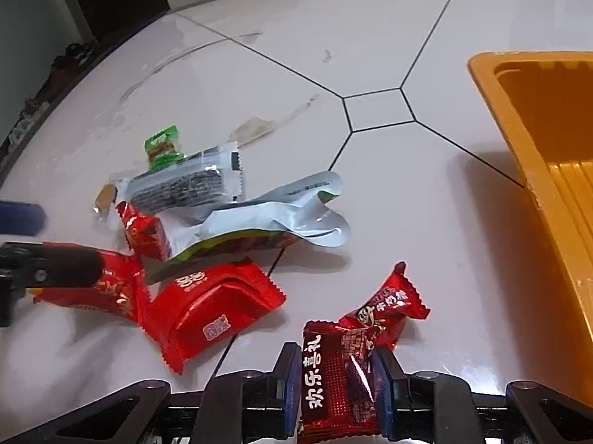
the red candy at x=203, y=308_width ... 3.5cm
estimated depth of the red candy at x=203, y=308 ... 19.5cm
